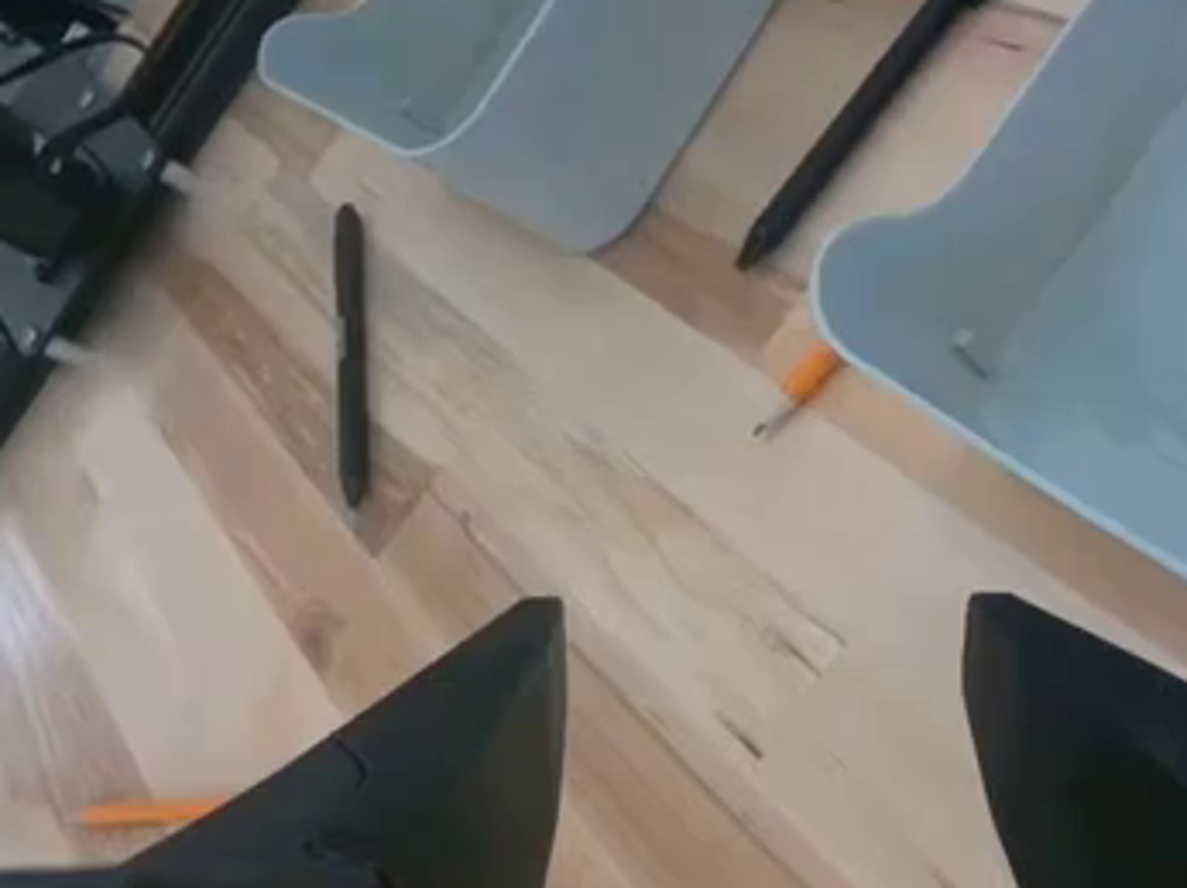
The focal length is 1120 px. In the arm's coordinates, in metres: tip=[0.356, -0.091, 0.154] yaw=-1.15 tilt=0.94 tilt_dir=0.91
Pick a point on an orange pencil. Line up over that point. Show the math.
Orange pencil: pixel (804, 382)
Going straight down, the gripper lands at: (1129, 807)
Offset right in the image ≈ -0.067 m
Offset up in the image ≈ 0.119 m
Image right, in the arm's axes = (cos(yaw), sin(yaw)) = (cos(-1.15), sin(-1.15)) = (0.408, -0.913)
Image up, in the arm's axes = (-sin(yaw), cos(yaw)) = (0.913, 0.408)
Move = offset right * image right + offset up * image up = -0.067 * (0.408, -0.913) + 0.119 * (0.913, 0.408) = (0.081, 0.110) m
New position = tip + move = (0.356, -0.091) + (0.081, 0.110) = (0.437, 0.019) m
Distance to move = sqrt(0.081^2 + 0.110^2) = 0.137 m
Lined up to begin with (within 0.02 m)? 0.137 >= 0.02, so no
